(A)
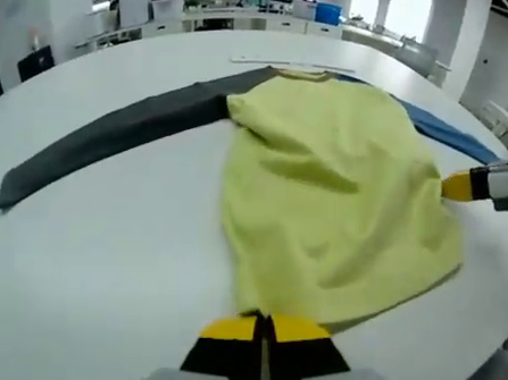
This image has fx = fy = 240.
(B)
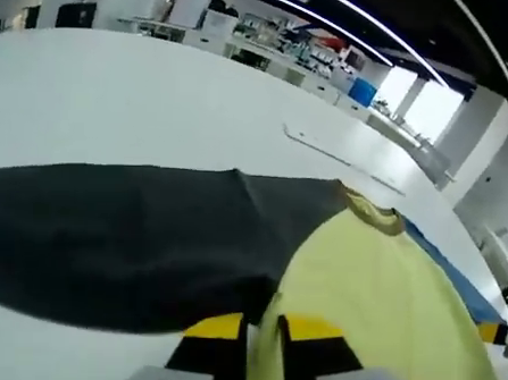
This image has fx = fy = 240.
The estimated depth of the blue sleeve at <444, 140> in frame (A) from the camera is 296 mm.
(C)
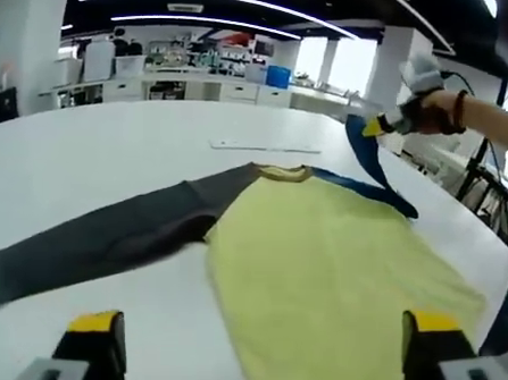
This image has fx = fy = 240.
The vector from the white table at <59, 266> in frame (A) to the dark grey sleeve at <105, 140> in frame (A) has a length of 156 mm.
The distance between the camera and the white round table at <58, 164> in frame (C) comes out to 368 mm.
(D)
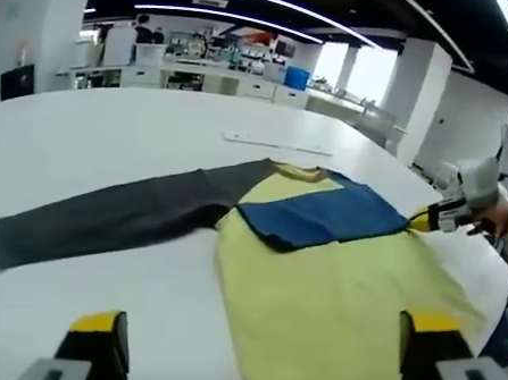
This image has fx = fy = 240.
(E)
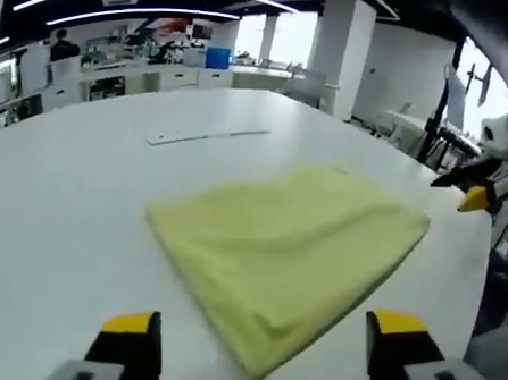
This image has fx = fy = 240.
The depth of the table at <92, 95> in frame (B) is 251 mm.
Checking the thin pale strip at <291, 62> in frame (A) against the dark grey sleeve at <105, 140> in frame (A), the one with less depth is the dark grey sleeve.
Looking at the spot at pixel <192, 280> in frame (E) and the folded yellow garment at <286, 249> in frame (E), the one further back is the folded yellow garment at <286, 249> in frame (E).
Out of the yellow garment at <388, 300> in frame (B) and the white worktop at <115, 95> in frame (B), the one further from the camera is the white worktop.
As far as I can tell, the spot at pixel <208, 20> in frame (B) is 1734 mm from the camera.
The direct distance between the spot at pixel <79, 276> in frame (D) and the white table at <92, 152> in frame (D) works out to 276 mm.
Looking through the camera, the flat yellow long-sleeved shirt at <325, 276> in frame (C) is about 243 mm away.
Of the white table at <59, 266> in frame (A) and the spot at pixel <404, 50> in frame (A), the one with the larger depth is the spot at pixel <404, 50> in frame (A).
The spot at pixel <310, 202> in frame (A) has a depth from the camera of 179 mm.
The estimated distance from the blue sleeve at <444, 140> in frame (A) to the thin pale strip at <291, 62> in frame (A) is 352 mm.
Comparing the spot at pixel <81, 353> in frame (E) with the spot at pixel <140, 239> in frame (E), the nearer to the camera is the spot at pixel <81, 353> in frame (E).
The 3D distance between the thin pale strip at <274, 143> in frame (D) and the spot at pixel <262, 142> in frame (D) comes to 34 mm.
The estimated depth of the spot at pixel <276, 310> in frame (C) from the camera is 198 mm.
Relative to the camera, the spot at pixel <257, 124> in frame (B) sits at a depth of 364 mm.
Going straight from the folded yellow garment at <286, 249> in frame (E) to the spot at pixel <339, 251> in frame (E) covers 64 mm.
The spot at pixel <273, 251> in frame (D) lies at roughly 257 mm from the camera.
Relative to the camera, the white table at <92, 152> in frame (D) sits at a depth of 360 mm.
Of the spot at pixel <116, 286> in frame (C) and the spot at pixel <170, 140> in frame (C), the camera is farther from the spot at pixel <170, 140> in frame (C).
